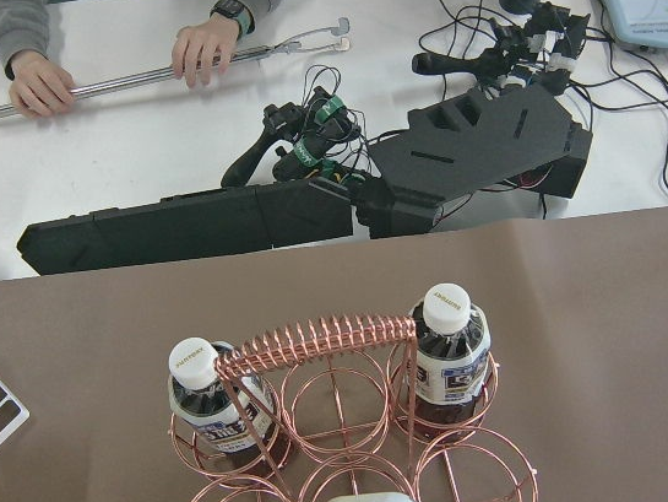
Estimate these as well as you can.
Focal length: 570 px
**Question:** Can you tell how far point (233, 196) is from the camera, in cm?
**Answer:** about 64.0 cm

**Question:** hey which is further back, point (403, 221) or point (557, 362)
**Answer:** point (403, 221)

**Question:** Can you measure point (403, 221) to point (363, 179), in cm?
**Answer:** about 10.6 cm

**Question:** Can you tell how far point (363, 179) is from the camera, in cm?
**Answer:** about 73.7 cm

